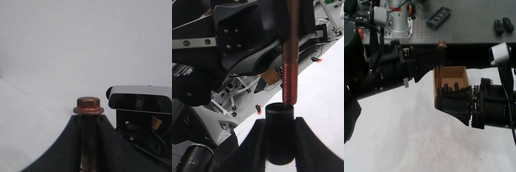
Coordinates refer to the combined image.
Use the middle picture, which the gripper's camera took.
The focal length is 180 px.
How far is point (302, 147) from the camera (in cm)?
8.1
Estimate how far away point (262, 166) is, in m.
0.087
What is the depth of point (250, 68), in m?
0.166
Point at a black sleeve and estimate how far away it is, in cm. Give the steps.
Location: (279, 138)
Edge pixels: (279, 103), (279, 165)
Size in the image = 165 − 103 = 62 px
Physical size ≈ 3.5 cm
Distance from the camera = focal length × physical size ÷ size in the image = 180 × 3.5 ÷ 62 = 10.2 cm
